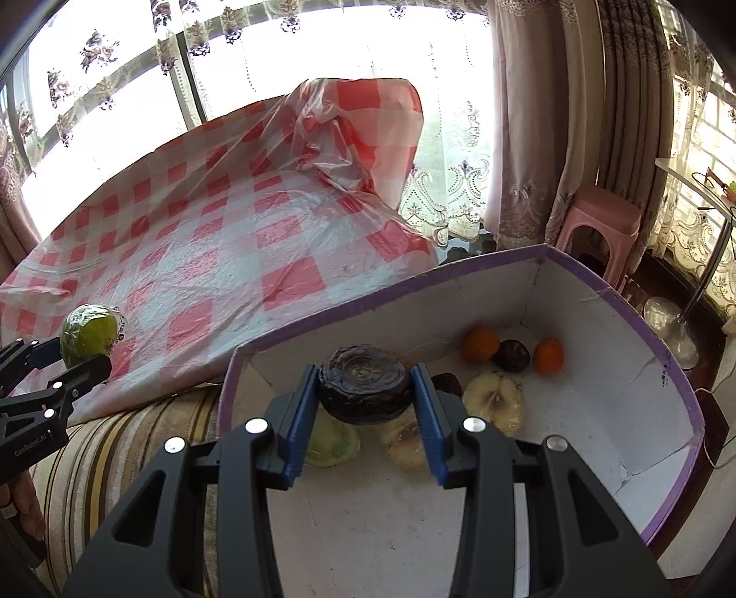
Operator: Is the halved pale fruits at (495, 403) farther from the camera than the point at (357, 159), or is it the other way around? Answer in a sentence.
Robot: I'd go with the point at (357, 159).
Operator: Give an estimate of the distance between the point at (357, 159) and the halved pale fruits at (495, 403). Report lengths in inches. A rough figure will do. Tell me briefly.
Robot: Around 12 in, point to point.
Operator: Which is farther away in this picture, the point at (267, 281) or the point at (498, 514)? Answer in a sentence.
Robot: It would be the point at (267, 281).
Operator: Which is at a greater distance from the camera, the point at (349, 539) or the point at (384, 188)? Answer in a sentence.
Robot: The point at (384, 188) sits farther back.
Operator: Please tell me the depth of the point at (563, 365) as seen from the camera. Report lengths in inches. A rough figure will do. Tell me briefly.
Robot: Maybe 10 in.
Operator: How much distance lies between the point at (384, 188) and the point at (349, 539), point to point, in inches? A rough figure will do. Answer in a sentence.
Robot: My estimate is 17 in.
